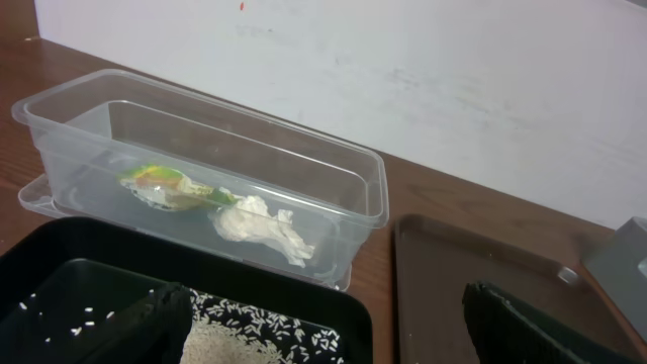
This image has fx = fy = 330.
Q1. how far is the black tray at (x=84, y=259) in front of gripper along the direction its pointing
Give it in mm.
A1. approximately 145 millimetres

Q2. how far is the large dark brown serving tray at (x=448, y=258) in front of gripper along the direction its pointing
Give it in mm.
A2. approximately 267 millimetres

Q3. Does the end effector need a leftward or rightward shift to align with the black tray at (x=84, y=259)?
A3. left

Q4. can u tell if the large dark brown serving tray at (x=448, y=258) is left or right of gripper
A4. right

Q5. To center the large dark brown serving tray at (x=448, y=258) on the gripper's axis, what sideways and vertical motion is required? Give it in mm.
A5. 158 millimetres to the right, 203 millimetres down

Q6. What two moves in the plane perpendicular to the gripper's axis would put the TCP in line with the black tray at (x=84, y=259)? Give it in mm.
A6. 202 millimetres to the left, 106 millimetres down

